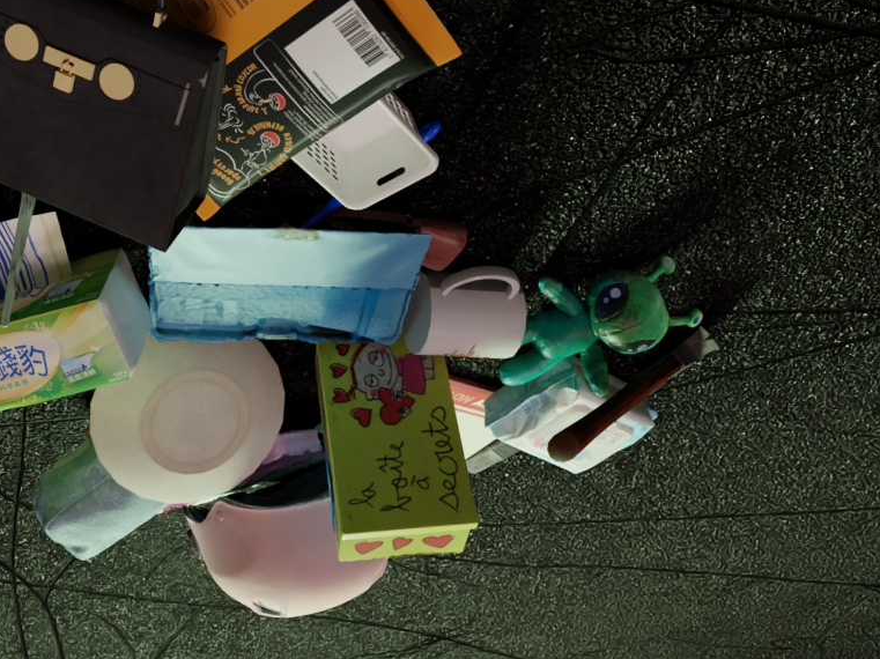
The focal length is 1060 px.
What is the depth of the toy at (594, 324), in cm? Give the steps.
Opposite edges: (508, 359), (699, 325)
Real size parallel to the image plane ≈ 18.2 cm
Apparent size = √((699 − 508)² + (359 − 325)²) = 194 px
Distance = focal length × real size / apparent size = 1060 × 18.2 / 194 = 99.4 cm
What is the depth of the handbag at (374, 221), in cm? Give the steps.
Opposite edges: (325, 221), (467, 240)
Real size parallel to the image plane ≈ 12.1 cm
Apparent size = √((467 − 325)² + (240 − 221)²) = 143 px
Distance = focal length × real size / apparent size = 1060 × 12.1 / 143 = 89.7 cm
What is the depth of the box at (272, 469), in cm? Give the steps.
Opposite edges: (163, 511), (321, 434)
Real size parallel to the image plane ≈ 19.7 cm
Apparent size = √((321 − 163)² + (511 − 434)²) = 176 px
Distance = focal length × real size / apparent size = 1060 × 19.7 / 176 = 118.6 cm
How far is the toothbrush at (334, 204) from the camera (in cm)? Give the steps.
Opposite edges: (303, 228), (441, 123)
Real size parallel to the image plane ≈ 13.8 cm
Apparent size = √((441 − 303)² + (228 − 123)²) = 173 px
Distance = focal length × real size / apparent size = 1060 × 13.8 / 173 = 84.6 cm
